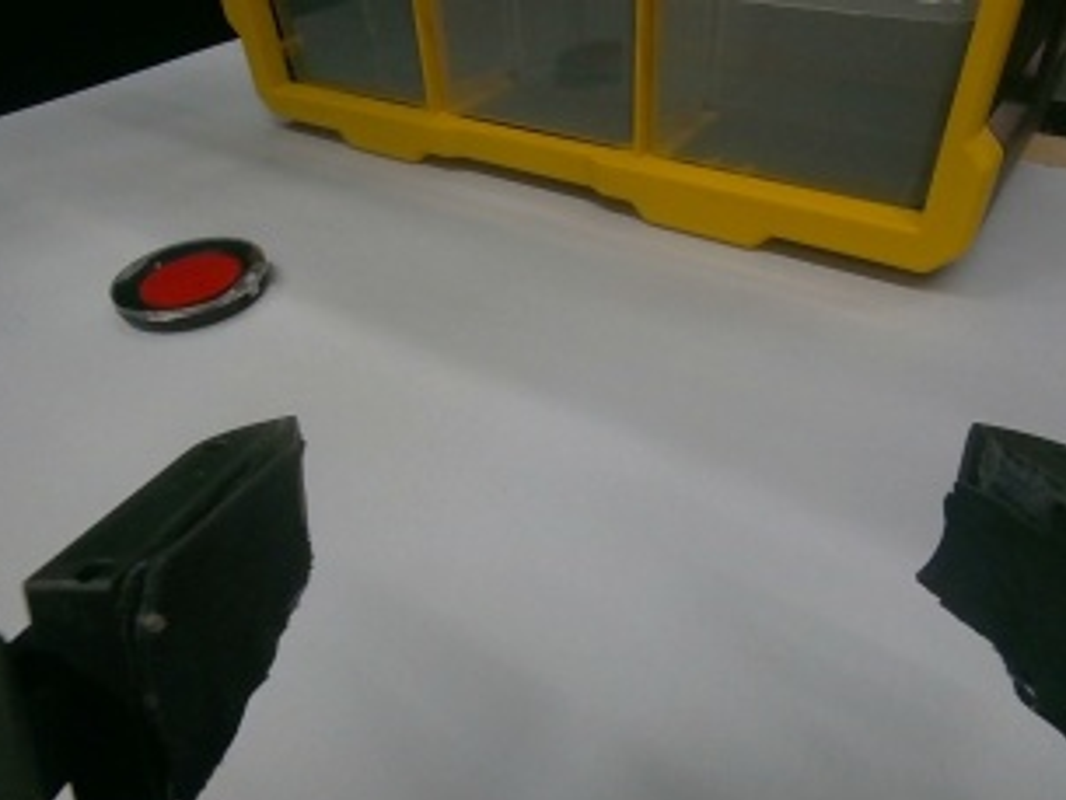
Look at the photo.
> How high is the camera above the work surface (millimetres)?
The lens's height over the work surface is 157mm.
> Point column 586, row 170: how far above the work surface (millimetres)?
Relative to the work surface, the height of point column 586, row 170 is 17mm.
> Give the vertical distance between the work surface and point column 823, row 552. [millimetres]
Measured up from the work surface, point column 823, row 552 is at 0mm.
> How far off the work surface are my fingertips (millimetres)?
The tool tip's height over the work surface is 78mm.
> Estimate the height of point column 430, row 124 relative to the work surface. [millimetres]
Measured up from the work surface, point column 430, row 124 is at 23mm.
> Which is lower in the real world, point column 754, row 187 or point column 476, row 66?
Of point column 754, row 187 and point column 476, row 66, point column 754, row 187 is lower.
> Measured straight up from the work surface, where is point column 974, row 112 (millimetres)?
Point column 974, row 112 is 65mm above the work surface.
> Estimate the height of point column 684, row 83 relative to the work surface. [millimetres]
Measured up from the work surface, point column 684, row 83 is at 57mm.
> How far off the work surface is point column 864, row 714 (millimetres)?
Measured up from the work surface, point column 864, row 714 is at 0mm.
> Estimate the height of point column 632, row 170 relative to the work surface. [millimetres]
Measured up from the work surface, point column 632, row 170 is at 22mm.
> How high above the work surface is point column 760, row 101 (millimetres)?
Point column 760, row 101 is 54mm above the work surface.
